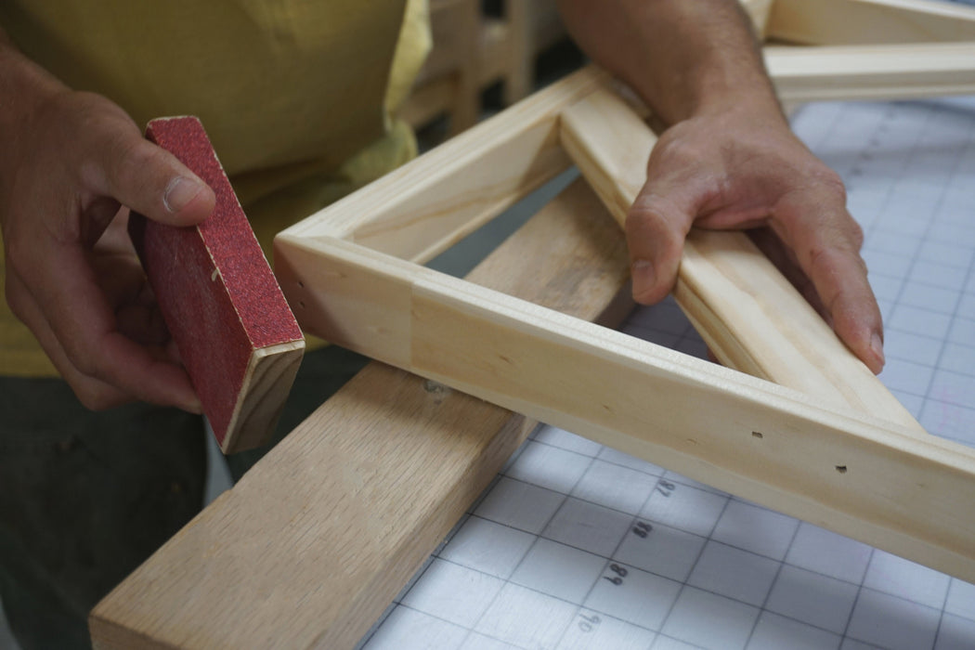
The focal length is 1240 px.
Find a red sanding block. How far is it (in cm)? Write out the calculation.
Location: (219, 301)
Opposite edges: (170, 120), (260, 441)
Size in the image = sqrt((260 - 170)^2 + (441 - 120)^2) = 333 px
True size ≈ 13.6 cm
Depth = focal length * true size / size in the image = 1240 * 13.6 / 333 = 50.6 cm
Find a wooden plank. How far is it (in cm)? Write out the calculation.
Location: (727, 277)
Opposite edges: (566, 110), (917, 432)
Size in the image = sqrt((917 - 566)^2 + (432 - 110)^2) = 476 px
True size ≈ 21.0 cm
Depth = focal length * true size / size in the image = 1240 * 21.0 / 476 = 54.7 cm
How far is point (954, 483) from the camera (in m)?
0.445
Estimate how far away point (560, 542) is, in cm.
49.2
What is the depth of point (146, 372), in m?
0.573
